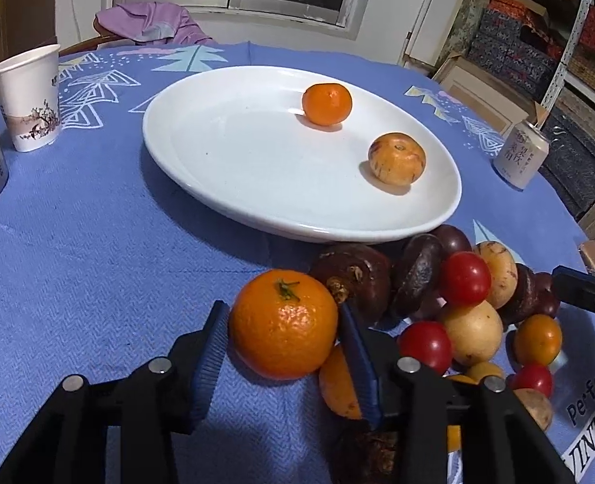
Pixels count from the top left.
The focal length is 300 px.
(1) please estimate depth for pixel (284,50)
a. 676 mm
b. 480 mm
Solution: b. 480 mm
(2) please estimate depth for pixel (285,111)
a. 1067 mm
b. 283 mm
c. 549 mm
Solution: b. 283 mm
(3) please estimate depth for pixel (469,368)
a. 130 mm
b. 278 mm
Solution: a. 130 mm
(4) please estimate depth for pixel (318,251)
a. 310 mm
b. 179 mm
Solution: b. 179 mm
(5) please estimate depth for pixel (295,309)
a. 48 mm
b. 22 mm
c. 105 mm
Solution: c. 105 mm
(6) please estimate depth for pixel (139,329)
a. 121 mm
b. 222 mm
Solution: a. 121 mm
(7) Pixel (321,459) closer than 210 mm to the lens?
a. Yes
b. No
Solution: a. Yes
